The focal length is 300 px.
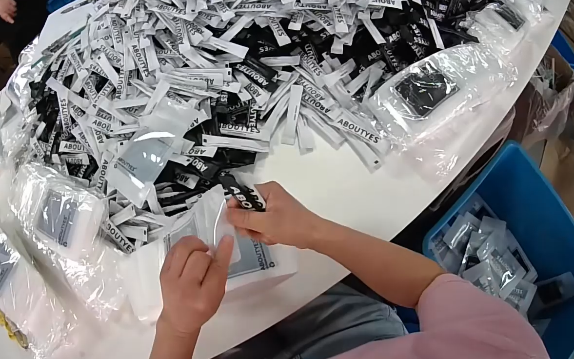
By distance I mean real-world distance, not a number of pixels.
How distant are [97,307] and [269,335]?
0.339 m

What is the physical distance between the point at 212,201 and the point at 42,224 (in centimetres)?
37.0

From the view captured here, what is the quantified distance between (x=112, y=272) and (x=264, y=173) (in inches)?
12.72

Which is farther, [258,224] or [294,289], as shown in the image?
[294,289]

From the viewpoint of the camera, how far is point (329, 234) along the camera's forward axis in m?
0.348

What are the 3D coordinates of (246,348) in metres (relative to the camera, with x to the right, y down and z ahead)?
(-0.071, 0.358, 0.552)

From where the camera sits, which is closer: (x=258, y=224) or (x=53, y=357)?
(x=258, y=224)

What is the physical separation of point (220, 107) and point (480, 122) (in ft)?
1.681

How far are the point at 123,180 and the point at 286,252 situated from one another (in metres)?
0.307

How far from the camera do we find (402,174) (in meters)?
0.507

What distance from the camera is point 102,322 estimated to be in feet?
1.409

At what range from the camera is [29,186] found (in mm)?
456

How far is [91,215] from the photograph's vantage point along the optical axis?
0.426m

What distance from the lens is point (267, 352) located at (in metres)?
0.532

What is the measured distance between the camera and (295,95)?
0.571 meters

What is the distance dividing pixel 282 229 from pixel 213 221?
0.089m

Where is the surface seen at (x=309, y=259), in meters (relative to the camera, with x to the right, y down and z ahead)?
(0.040, 0.134, 0.492)

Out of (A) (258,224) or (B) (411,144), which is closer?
(A) (258,224)

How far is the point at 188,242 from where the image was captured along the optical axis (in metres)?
0.307

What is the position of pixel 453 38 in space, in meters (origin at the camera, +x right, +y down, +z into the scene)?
(0.380, -0.291, 0.533)

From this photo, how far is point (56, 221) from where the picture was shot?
16.30 inches
